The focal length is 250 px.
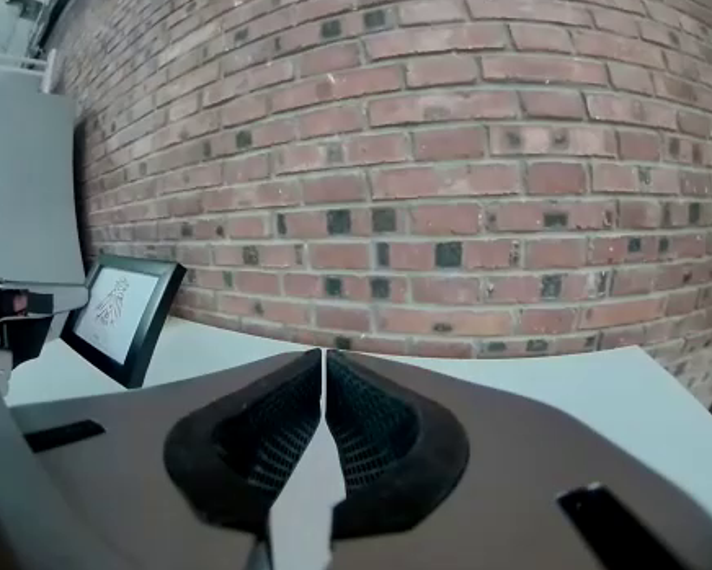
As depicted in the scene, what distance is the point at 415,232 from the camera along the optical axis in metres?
0.385

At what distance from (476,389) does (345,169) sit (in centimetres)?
37.1

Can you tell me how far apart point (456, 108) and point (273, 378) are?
0.411 meters

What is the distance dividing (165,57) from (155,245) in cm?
51.3

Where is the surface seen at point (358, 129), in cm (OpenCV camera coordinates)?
(0.9, -24.6, 34.5)

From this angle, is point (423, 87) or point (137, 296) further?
point (423, 87)

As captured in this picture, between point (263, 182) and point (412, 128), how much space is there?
0.921 ft

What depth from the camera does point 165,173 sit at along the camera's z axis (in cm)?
45.4

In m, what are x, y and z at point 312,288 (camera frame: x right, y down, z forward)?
(-0.080, 0.007, 0.459)

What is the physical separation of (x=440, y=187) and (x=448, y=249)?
0.321ft

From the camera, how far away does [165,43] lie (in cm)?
32.8

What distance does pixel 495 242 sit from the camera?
1.190 feet

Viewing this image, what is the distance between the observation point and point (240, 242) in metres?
0.463

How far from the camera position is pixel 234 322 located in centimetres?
53.7

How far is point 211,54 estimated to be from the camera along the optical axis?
0.329 meters

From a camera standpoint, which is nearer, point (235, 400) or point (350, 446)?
point (235, 400)

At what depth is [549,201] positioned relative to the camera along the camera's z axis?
12.70 inches

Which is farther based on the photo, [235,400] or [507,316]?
[507,316]

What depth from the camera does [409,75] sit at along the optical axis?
0.298 meters

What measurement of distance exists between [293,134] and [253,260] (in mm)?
257

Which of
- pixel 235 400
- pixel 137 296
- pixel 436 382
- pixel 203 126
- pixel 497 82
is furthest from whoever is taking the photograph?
pixel 203 126

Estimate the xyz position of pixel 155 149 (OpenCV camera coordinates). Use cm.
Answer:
(-50.3, -32.4, 43.7)

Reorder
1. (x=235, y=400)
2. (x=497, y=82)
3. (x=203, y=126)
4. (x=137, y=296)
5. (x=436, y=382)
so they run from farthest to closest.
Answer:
1. (x=203, y=126)
2. (x=497, y=82)
3. (x=137, y=296)
4. (x=436, y=382)
5. (x=235, y=400)
